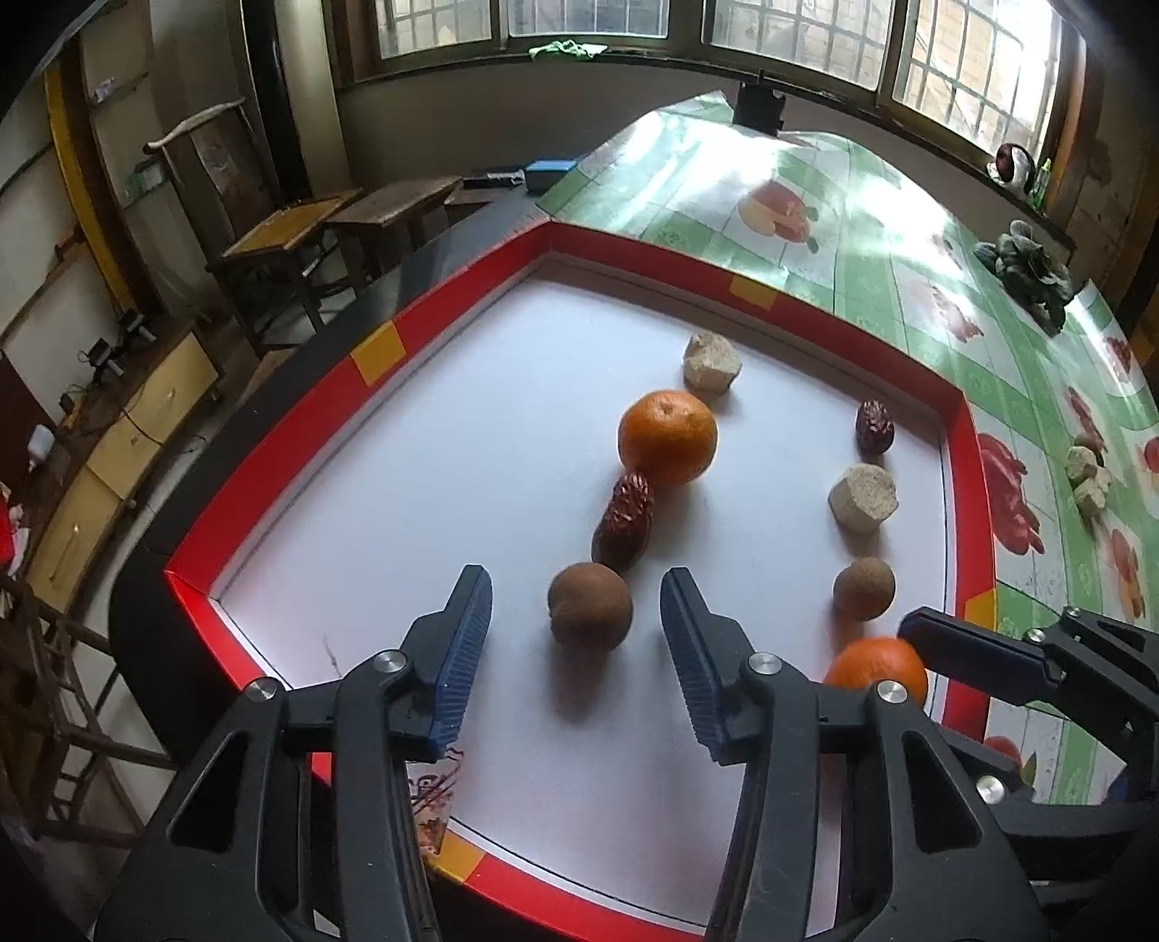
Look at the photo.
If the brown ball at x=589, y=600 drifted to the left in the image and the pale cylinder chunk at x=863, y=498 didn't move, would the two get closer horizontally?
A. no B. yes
A
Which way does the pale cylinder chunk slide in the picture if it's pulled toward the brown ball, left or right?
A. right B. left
B
